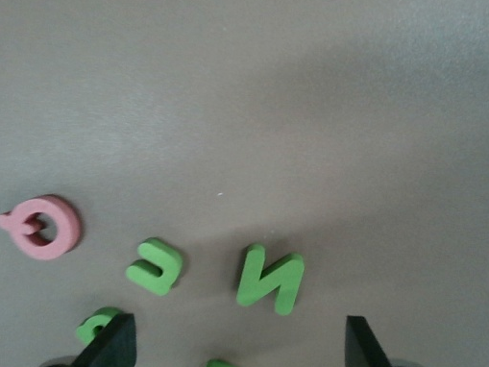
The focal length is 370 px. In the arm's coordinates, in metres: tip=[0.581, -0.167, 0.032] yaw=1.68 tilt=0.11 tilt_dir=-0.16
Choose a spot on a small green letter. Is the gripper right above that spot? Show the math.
Small green letter: at (282, 277)
Spot straight below the gripper: (245, 305)
Offset right in the image ≈ 0.020 m
Offset up in the image ≈ 0.016 m
Image right, in the arm's axes = (cos(yaw), sin(yaw)) = (cos(1.68), sin(1.68)) = (-0.109, 0.994)
Image up, in the arm's axes = (-sin(yaw), cos(yaw)) = (-0.994, -0.109)
Move = offset right × image right + offset up × image up = 0.020 × (-0.109, 0.994) + 0.016 × (-0.994, -0.109) = (-0.018, 0.018) m
New position = tip + move = (0.581, -0.167) + (-0.018, 0.018) = (0.563, -0.149) m
Distance to move = √((-0.018)² + 0.018²) = 0.025 m
Lined up (within 0.02 m)? 0.025 ≥ 0.02, so no
